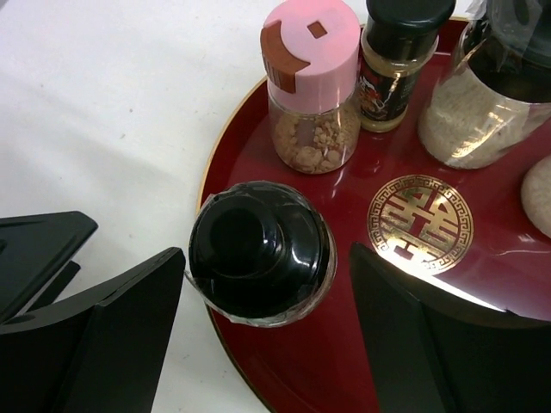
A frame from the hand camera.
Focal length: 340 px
- the pink-capped jar @ 312,86 forward separation from fingertips along the gripper's pointing direction: 6cm
- the black-capped jar @ 261,249 vs the red tray @ 336,370 closer to fingers: the black-capped jar
- L/R offset from the gripper to the pink-capped jar @ 312,86: 2cm right
